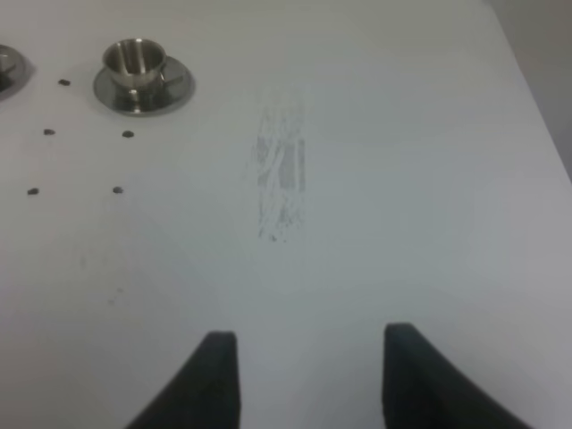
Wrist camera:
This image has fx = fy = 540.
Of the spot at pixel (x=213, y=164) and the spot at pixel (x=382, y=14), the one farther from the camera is the spot at pixel (x=382, y=14).
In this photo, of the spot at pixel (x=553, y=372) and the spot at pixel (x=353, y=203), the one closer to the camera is the spot at pixel (x=553, y=372).
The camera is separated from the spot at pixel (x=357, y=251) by 43 centimeters.
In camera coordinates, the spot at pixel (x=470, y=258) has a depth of 43 centimeters.
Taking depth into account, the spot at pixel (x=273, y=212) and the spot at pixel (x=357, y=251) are 8 centimeters apart.
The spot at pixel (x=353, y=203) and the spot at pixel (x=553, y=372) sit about 19 centimeters from each other.
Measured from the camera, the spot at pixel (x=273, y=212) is 45 centimeters away.
